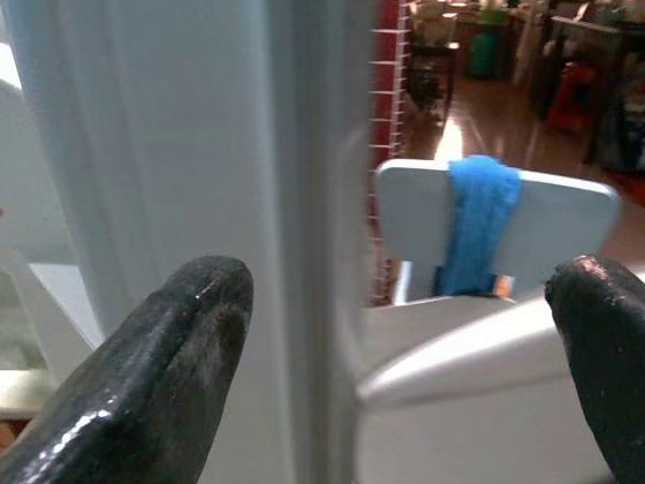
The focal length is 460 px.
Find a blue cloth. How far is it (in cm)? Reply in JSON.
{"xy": [478, 219], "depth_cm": 74.9}
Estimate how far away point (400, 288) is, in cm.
88.7
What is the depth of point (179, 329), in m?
0.068
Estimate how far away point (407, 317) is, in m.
0.790
